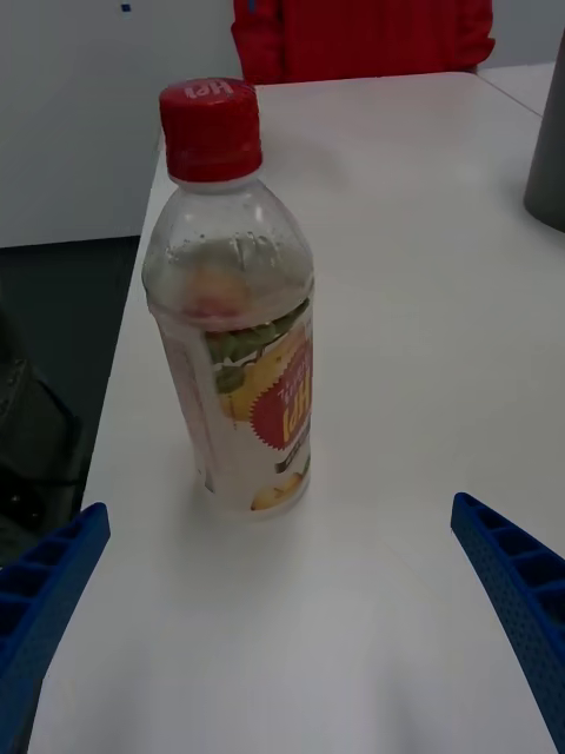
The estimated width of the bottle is 0.06 m.
